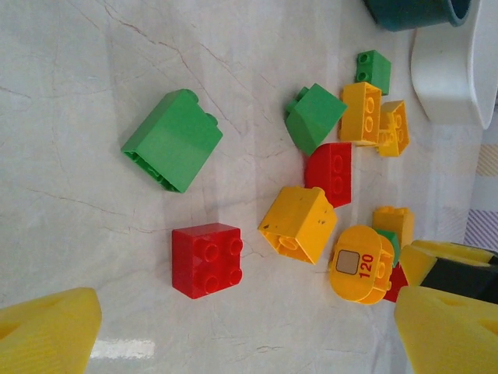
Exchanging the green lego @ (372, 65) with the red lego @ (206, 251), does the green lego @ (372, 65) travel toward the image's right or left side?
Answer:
Left
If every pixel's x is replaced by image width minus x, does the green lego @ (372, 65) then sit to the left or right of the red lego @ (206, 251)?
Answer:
Left
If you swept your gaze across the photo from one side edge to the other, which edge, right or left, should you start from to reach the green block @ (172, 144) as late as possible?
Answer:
Right
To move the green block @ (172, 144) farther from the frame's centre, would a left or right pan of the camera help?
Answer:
Right
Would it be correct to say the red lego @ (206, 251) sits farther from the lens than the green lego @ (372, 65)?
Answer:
No
